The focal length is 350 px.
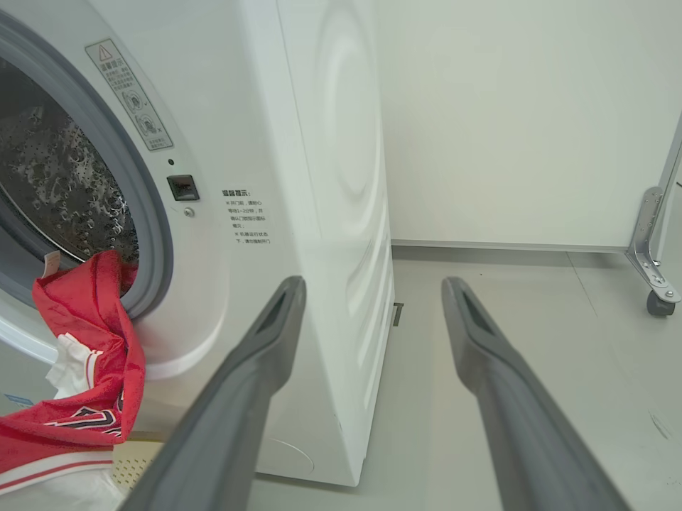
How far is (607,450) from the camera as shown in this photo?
1.617ft

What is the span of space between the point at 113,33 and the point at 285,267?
191mm

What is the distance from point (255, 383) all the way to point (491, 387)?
0.052 m

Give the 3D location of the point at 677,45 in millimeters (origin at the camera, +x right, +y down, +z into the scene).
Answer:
(605, -380, 597)

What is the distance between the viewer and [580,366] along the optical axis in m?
0.637

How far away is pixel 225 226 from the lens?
0.938 feet

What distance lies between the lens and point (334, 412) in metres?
0.391

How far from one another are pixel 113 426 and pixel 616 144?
97.5 cm

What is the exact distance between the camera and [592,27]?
62.0cm

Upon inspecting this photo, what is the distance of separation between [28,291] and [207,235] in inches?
11.64

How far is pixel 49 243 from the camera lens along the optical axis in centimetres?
49.2

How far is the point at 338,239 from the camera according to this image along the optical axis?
381 mm

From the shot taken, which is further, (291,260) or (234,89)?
(291,260)

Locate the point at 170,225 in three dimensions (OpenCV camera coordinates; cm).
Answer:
(-15.3, -2.7, 32.4)

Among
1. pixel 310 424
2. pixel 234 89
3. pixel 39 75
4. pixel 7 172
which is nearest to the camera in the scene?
pixel 234 89

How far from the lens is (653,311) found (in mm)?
716

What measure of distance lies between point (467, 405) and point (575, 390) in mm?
200

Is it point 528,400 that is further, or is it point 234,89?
point 234,89

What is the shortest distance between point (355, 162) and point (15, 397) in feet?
2.125

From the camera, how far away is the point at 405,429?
1.894 ft

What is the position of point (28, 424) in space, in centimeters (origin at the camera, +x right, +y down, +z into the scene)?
(-27.6, 14.8, 30.1)

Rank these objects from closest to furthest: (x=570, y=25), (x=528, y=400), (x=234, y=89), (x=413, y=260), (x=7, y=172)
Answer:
(x=528, y=400)
(x=234, y=89)
(x=7, y=172)
(x=570, y=25)
(x=413, y=260)

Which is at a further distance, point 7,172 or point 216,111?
point 7,172
